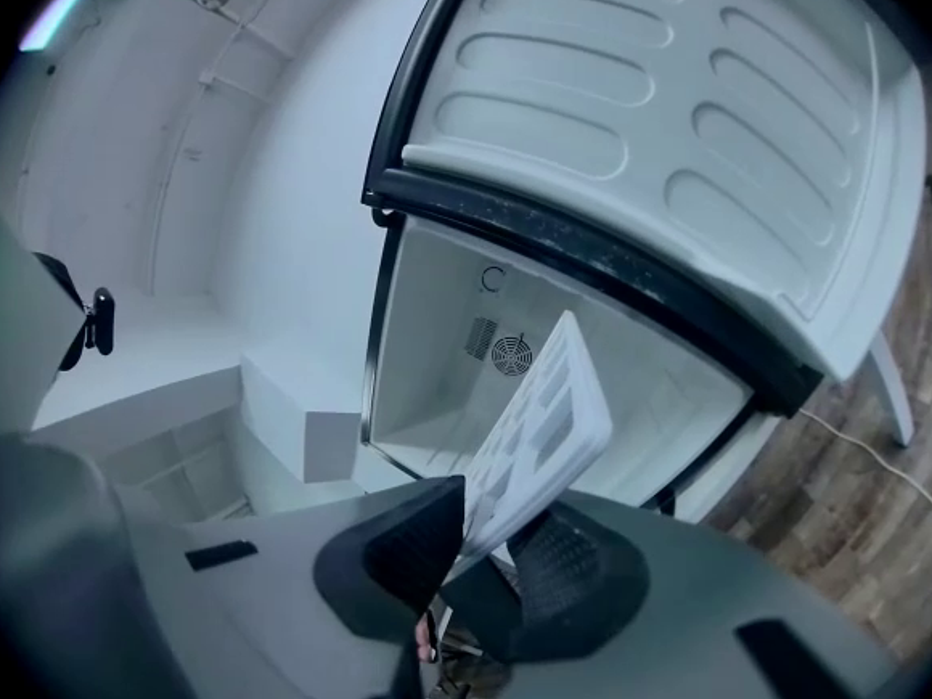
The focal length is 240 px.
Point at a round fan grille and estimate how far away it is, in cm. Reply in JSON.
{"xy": [510, 355], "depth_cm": 47.6}
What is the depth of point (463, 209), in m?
0.155
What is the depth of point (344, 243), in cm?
68.6
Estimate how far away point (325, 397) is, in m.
0.806
